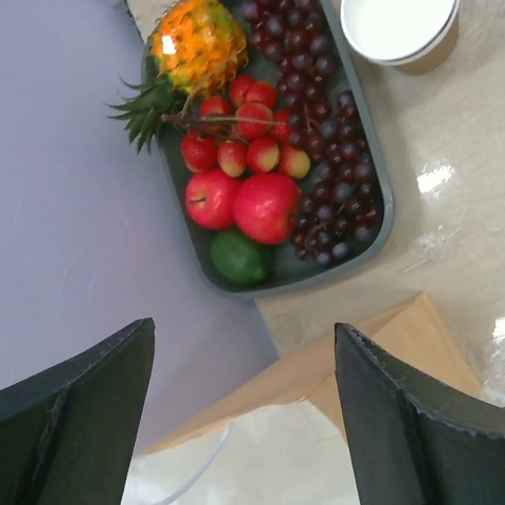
How far apart sideways are the gripper tips and the lid, and in what direction in inches? No need to be exact.
right: 4
How far forward, along the gripper's axis, is the lid from the tips of the jaws in inches? No need to be exact.
10
Tool tip moves 6 in along its heading. Still short of the grey fruit tray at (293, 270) afterwards? (yes/no)
yes
